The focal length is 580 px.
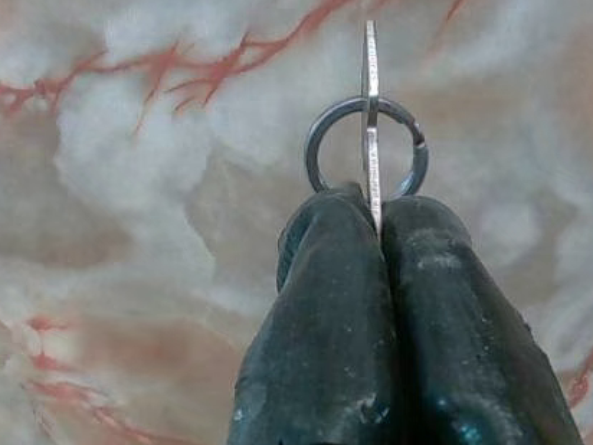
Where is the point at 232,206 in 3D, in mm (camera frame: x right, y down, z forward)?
(-26, -6, 238)

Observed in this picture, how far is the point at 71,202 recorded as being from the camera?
240 mm

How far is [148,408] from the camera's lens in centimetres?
29.9

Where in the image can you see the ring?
[366, 153]

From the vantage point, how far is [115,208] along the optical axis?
0.24m

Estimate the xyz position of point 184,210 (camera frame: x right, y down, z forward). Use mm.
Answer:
(-46, -5, 240)

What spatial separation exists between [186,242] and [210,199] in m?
0.02

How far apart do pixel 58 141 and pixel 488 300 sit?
0.665ft

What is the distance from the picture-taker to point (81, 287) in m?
0.26

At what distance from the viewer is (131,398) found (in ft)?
0.97

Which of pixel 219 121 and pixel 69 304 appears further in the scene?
pixel 69 304

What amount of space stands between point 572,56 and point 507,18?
28 millimetres

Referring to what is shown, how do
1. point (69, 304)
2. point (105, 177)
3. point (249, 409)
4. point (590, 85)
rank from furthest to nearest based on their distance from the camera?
point (69, 304) → point (105, 177) → point (590, 85) → point (249, 409)

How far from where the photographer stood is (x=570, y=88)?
8.02 inches

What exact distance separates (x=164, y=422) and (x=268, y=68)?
195 millimetres

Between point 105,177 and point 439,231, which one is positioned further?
point 105,177

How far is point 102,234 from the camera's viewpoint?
24.7 centimetres

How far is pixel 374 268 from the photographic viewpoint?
0.07 metres
